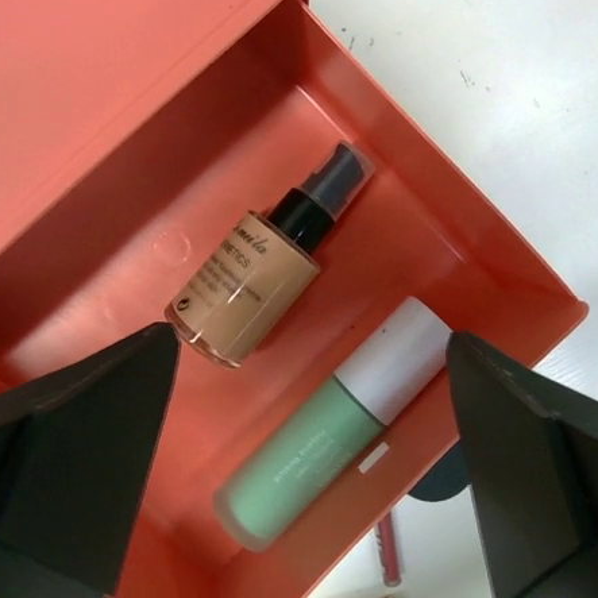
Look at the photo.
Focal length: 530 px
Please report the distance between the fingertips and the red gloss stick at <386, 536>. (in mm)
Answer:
273 mm
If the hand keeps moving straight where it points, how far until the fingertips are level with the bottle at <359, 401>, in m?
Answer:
0.01 m
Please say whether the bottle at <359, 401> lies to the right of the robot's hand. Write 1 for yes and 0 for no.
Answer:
1
